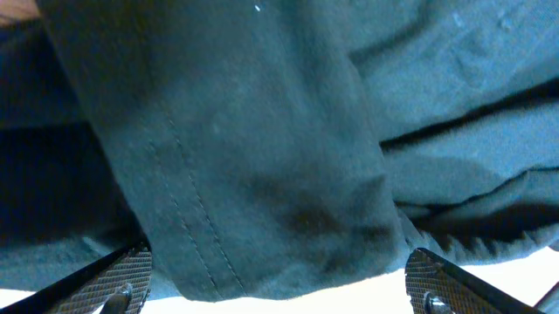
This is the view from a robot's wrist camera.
1. 8 cm — is the spot at pixel <439, 97> closer than that to the camera? Return a boolean.
False
2. Which is further off, the spot at pixel <100, 261> or the spot at pixel <436, 220>? Reply in plain English.
Looking at the spot at pixel <100, 261> and the spot at pixel <436, 220>, the one further back is the spot at pixel <436, 220>.
3. I want to know how far the spot at pixel <42, 300> is from the camera. A rough figure will do. Reply in plain English.
The camera is separated from the spot at pixel <42, 300> by 6 cm.
4. Can you tell how far the spot at pixel <363, 28> is from the camera? A rough figure will do. Reply in plain English.
The z-distance from the camera to the spot at pixel <363, 28> is 12 cm.
5. which is deeper the spot at pixel <523, 41> or the spot at pixel <482, 184>
Reply in plain English.
For the spot at pixel <523, 41> versus the spot at pixel <482, 184>, the deeper object is the spot at pixel <482, 184>.
6. What distance separates the spot at pixel <436, 220> from the spot at pixel <439, 97>? A rough figure will do. Reply in plain English.
Straight-line distance, the spot at pixel <436, 220> to the spot at pixel <439, 97>: 8 cm.
7. Please estimate how far the spot at pixel <523, 41> lies from the spot at pixel <482, 184>. A rough figure will do. Reply in plain English.
The distance of the spot at pixel <523, 41> from the spot at pixel <482, 184> is about 9 cm.
